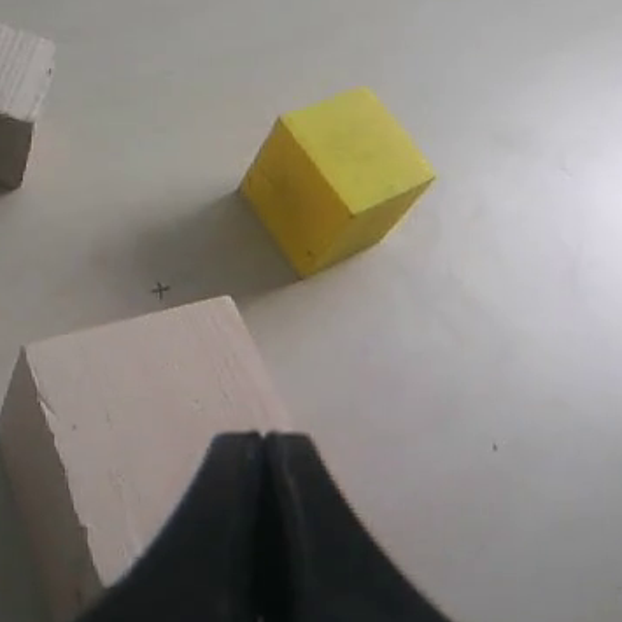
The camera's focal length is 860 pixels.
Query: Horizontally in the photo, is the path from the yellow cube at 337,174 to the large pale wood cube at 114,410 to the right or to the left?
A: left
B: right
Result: A
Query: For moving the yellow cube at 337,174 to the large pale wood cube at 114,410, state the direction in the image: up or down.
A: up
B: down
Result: B
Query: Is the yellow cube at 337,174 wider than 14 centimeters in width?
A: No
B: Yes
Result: A
